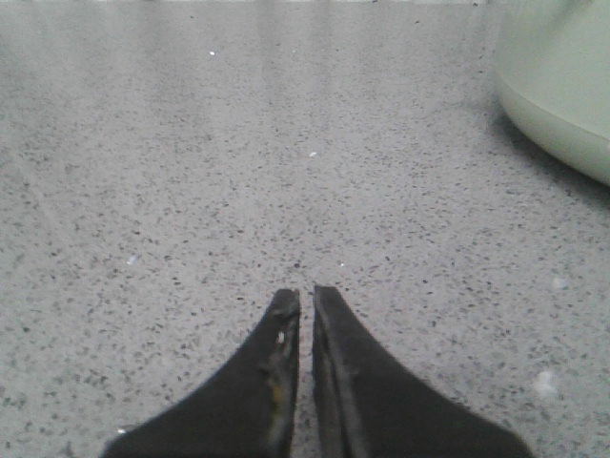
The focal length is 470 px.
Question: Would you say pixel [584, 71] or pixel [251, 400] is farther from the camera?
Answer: Pixel [584, 71].

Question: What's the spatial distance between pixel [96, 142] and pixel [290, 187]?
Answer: My estimate is 5.0 inches.

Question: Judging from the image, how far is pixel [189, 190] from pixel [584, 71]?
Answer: 7.5 inches

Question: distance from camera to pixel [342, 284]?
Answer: Close to 7.3 inches.

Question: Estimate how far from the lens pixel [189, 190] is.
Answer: 9.5 inches.

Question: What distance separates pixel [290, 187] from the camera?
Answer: Depth: 9.5 inches.

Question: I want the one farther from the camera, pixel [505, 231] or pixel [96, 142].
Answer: I think pixel [96, 142].

